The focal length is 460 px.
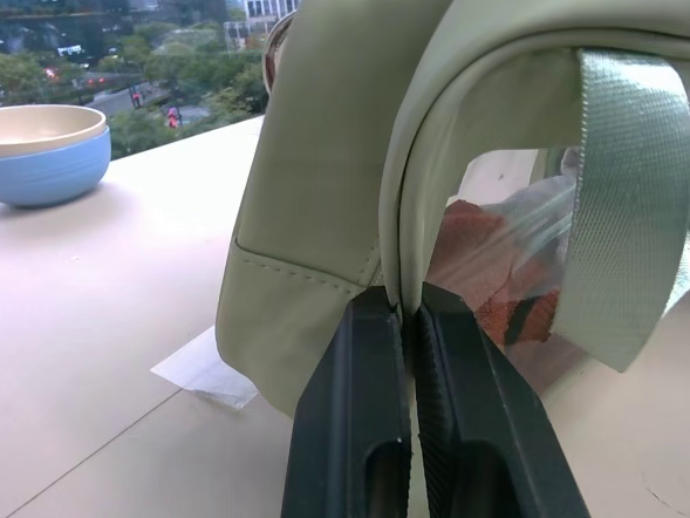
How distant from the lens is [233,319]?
0.445ft

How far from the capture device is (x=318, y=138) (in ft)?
0.35

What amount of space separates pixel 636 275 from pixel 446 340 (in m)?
0.04

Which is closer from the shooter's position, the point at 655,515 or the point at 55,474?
the point at 655,515

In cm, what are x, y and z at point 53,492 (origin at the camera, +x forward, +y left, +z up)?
(17.9, 11.4, -9.2)

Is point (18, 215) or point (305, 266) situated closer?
point (305, 266)

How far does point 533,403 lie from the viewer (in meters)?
0.06

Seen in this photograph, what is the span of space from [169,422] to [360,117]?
0.17 meters

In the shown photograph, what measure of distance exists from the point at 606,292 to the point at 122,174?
58.3 centimetres

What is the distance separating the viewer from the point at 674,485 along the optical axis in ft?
0.49

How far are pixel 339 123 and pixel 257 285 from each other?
0.05 meters

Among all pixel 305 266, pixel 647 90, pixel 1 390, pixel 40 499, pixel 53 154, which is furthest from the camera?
pixel 53 154

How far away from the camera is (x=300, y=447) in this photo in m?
0.06

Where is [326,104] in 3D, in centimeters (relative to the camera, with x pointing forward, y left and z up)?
(10.5, 0.4, 3.5)

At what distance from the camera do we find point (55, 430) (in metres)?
0.21

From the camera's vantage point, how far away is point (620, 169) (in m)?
0.07

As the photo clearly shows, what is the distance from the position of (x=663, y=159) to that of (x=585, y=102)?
1.5 cm

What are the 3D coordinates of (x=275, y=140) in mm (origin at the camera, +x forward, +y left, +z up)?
(113, 17, 29)

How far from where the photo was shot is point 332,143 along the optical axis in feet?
0.35

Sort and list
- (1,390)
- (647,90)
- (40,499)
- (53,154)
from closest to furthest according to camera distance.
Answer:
(647,90) → (40,499) → (1,390) → (53,154)

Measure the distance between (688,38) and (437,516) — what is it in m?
0.08

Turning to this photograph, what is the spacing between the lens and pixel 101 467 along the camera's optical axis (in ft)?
0.61
